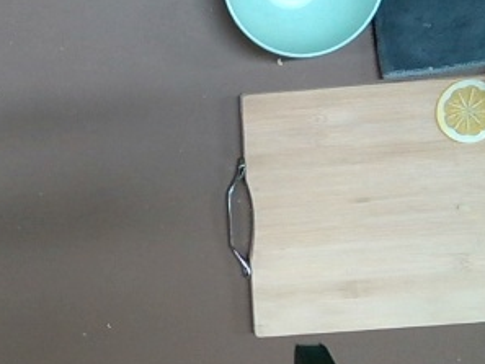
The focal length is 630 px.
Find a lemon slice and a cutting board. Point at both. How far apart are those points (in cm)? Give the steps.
Lemon slice: at (469, 108), depth ≈ 57.0 cm
Cutting board: at (379, 213), depth ≈ 59.0 cm
Offset in the image plane ≈ 12.3 cm
Depth offset = 59.0 - 57.0 = 2.0 cm
Distance = sqrt(offset in the image plane^2 + depth offset^2) = sqrt(12.3^2 + 2.0^2) = 12.5 cm
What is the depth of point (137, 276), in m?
0.612
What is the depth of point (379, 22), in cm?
56.8
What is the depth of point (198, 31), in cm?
57.3
